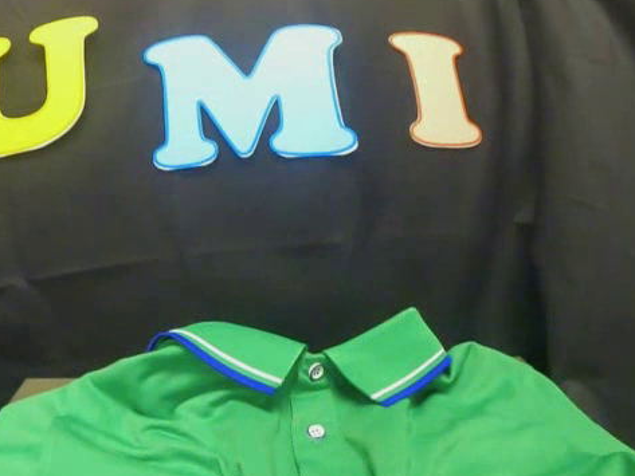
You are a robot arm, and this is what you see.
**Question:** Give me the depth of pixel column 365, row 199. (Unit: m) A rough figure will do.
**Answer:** Pixel column 365, row 199 sits about 0.82 m away.

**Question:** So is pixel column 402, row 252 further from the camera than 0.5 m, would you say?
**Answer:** Yes.

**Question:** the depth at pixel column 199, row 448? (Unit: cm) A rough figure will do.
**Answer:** The camera is 18 cm from pixel column 199, row 448.

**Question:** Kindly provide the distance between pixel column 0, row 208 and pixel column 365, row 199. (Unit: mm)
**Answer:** Somewhere around 665 mm.

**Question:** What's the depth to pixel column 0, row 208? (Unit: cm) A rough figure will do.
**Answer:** Estimated at 65 cm.

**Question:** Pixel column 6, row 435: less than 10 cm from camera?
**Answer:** No.

